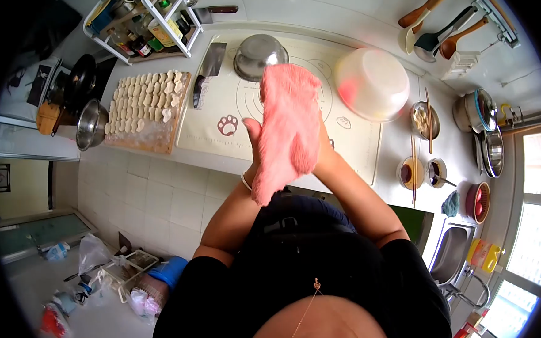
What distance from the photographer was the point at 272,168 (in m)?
0.229

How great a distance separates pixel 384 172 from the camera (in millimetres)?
566

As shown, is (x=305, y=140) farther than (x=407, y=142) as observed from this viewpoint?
No

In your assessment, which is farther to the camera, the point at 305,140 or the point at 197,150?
the point at 197,150

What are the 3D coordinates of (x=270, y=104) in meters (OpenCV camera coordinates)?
(0.000, -0.072, 0.202)

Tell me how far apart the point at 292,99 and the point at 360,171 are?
17.88 inches

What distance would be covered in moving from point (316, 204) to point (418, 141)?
20.09 inches

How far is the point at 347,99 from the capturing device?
56.2cm

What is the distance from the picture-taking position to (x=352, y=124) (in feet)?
1.892

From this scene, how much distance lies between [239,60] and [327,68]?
31.1cm

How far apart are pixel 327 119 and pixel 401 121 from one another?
301mm

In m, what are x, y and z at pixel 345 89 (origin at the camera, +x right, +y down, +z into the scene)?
(0.246, -0.267, 0.555)

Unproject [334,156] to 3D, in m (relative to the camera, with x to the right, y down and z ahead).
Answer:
(0.098, -0.020, 0.279)

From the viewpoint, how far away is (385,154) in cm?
56.5

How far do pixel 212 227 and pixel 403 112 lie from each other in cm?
72.0

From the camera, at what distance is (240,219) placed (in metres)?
0.304

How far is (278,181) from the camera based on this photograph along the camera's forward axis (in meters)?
0.257

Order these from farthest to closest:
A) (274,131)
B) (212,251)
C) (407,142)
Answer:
(407,142) → (212,251) → (274,131)

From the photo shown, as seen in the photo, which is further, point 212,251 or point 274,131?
point 212,251

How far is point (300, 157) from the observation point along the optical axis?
248 millimetres

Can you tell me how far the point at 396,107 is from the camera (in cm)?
50.9

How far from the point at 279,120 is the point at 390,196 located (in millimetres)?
546

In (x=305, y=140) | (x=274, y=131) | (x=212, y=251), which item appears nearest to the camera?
(x=274, y=131)
